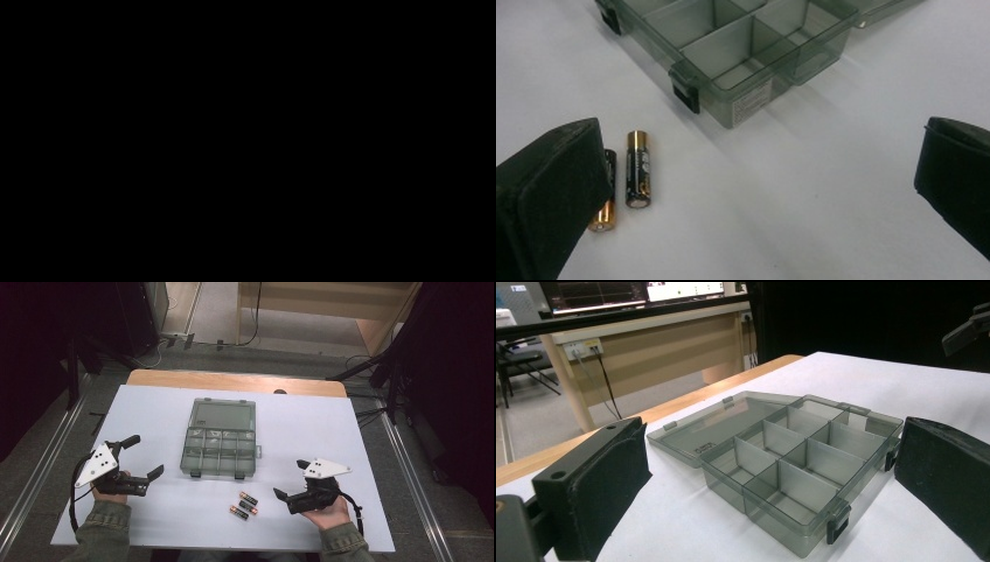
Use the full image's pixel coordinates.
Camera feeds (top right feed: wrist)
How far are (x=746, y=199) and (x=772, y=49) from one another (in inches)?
4.40

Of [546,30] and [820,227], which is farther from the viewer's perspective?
[546,30]

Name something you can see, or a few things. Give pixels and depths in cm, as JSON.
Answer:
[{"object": "box", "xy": [736, 27], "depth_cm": 22.4}]

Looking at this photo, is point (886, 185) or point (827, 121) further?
point (827, 121)

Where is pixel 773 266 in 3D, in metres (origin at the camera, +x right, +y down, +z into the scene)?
(0.016, 0.067, 0.167)

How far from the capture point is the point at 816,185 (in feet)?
0.64

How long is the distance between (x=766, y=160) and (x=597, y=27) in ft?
0.67

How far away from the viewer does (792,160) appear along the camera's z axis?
205 millimetres

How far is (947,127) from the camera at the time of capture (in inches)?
2.80

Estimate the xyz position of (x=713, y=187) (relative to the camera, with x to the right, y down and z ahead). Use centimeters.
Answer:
(-1.8, 2.9, 19.3)

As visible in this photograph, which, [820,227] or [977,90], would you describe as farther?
[977,90]

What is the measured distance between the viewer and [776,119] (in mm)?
224

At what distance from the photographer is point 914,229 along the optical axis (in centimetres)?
17.9

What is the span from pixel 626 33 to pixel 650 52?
0.04 meters

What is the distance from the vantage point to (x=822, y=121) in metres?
0.22

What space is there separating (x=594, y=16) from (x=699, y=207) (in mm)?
220

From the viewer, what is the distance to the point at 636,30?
0.24m

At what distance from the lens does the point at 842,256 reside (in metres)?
0.17
